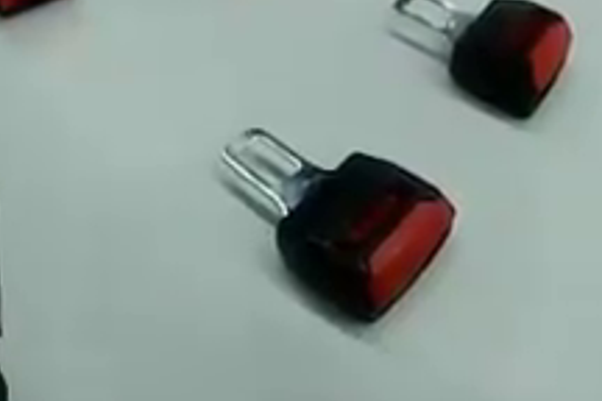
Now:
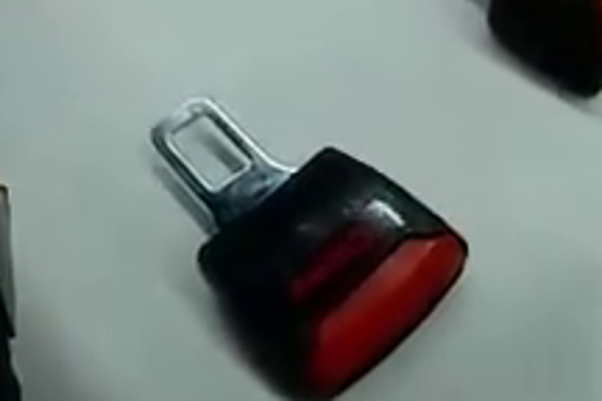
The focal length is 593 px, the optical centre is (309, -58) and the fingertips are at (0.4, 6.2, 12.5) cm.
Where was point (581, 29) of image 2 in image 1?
[517, 74]
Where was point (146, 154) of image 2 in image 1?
[215, 169]
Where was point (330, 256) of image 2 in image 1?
[371, 215]
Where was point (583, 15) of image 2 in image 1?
[517, 64]
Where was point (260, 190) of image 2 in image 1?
[310, 184]
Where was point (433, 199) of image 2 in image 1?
[424, 188]
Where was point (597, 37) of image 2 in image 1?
[529, 79]
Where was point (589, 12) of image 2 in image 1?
[520, 62]
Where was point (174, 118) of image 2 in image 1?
[235, 141]
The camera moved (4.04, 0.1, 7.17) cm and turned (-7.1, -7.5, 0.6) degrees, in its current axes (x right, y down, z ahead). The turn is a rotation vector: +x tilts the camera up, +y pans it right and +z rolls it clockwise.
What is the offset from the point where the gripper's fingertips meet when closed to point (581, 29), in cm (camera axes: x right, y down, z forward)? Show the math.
In image 1: (517, 74)
Lens distortion: too large to triangulate
Estimated depth ≈ 15.9 cm
Right of the camera ≈ 7.9 cm
Down from the camera ≈ 2.5 cm
Offset = (right, down, depth) - fingertips = (7.9, 2.5, 15.9) - (0.4, 6.2, 12.5) = (7.5, -3.7, 3.4) cm
Would the fingertips close on that exact spot? no
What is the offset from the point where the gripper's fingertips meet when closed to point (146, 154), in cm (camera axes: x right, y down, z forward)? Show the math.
In image 1: (215, 169)
Lens distortion: large, but it has little effect on this depth
Without the rotation = (215, 169) rotated by (7.1, 7.5, -0.6) degrees = (297, 87)
Disparity in x = 297 - 146 = 151 px
Pixels from centre = 297 - 309 = -12 px
Depth = (focal length × move right - pixels from centre × move ahead) / disparity = (593 × 4.04 - (-12) × 7.17) / 151 = (2395.72 - (-86.04)) / 151 = 2481.76 / 151 = 16.4 cm
Right of the camera ≈ -4.9 cm
Down from the camera ≈ 6.4 cm
Offset = (right, down, depth) - fingertips = (-4.9, 6.4, 16.4) - (0.4, 6.2, 12.5) = (-5.3, 0.2, 3.9) cm
Would the fingertips close on that exact spot? no
